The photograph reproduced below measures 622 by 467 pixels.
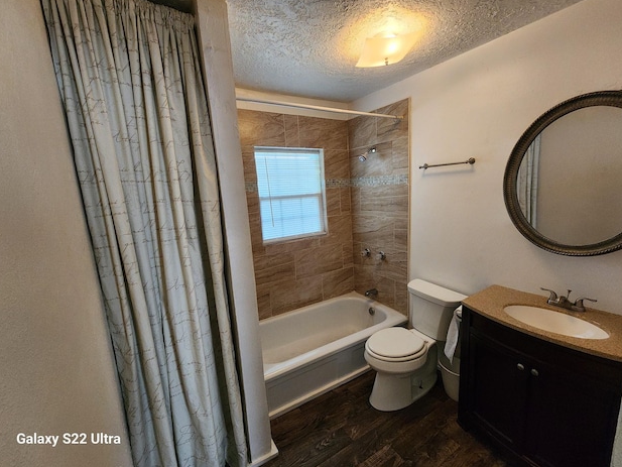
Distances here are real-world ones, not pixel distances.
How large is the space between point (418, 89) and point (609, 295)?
70.4 inches

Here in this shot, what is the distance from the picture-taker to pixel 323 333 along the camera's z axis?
284 centimetres

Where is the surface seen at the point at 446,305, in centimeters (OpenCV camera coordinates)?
(99, 53, 189)

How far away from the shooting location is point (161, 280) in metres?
1.19

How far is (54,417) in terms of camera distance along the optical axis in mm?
622

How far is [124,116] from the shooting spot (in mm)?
1070

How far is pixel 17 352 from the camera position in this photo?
0.53m

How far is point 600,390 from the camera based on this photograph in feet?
3.52

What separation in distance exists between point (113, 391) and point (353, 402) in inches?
61.7

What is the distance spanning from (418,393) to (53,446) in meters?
2.09

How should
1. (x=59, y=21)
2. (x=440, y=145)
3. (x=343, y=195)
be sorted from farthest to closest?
(x=343, y=195)
(x=440, y=145)
(x=59, y=21)

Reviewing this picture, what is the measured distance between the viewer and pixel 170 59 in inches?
44.7

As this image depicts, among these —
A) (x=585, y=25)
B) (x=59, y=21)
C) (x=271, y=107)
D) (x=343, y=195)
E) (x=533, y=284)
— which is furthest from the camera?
(x=343, y=195)

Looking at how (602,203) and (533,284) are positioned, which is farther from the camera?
(533,284)

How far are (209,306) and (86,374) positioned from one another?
0.56 meters

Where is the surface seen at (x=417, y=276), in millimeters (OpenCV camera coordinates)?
(960, 393, 2320)

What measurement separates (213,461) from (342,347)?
3.56ft

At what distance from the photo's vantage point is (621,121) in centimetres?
124

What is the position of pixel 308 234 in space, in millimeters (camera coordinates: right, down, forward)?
(-23, 14, 2791)

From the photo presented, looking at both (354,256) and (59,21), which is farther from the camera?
(354,256)

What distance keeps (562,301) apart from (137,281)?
7.13 feet

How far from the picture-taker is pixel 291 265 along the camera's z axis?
2.69 meters

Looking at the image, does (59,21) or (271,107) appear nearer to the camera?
(59,21)
